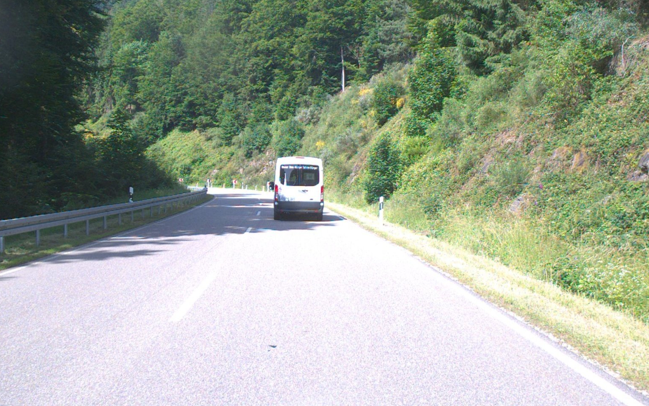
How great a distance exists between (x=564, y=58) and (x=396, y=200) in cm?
1303

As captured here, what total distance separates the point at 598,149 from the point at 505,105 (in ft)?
32.1

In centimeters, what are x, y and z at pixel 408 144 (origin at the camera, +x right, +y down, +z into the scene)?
(542, -362, 4383)

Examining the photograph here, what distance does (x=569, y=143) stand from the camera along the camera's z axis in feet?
72.6

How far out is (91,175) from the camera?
1818 inches

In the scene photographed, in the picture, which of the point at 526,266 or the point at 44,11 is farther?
the point at 44,11

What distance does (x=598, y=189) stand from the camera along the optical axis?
1775cm

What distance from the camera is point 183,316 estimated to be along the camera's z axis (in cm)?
796

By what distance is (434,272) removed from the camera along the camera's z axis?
1205 centimetres

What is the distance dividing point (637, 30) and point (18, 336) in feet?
76.8

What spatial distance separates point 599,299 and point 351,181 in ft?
157

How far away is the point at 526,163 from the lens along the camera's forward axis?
70.8 feet

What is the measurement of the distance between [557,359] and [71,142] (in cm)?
5906

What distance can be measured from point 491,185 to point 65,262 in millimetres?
15770

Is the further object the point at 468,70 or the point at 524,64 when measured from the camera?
the point at 468,70

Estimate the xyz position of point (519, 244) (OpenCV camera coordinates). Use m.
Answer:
(4.50, 0.91, 15.79)

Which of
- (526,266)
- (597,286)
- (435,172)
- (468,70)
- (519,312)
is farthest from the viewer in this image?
(468,70)

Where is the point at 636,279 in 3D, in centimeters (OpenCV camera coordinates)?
(446, 105, 981)

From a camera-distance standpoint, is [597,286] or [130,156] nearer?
[597,286]

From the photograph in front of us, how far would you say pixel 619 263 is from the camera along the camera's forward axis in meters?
10.6

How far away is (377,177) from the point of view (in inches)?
1532

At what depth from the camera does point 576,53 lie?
26226 millimetres

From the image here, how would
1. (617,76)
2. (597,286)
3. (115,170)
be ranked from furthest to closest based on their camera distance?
(115,170)
(617,76)
(597,286)
